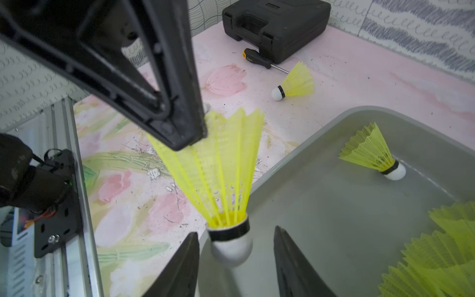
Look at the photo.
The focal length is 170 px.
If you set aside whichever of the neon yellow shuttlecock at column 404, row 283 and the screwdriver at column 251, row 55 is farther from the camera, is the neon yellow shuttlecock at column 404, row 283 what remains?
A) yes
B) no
A
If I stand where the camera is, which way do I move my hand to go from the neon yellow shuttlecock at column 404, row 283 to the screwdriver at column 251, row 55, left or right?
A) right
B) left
B
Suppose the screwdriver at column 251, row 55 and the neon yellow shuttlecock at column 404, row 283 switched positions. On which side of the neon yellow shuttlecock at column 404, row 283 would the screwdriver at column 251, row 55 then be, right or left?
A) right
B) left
A
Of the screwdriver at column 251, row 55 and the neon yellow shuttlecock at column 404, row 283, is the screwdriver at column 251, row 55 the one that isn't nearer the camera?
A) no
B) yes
B
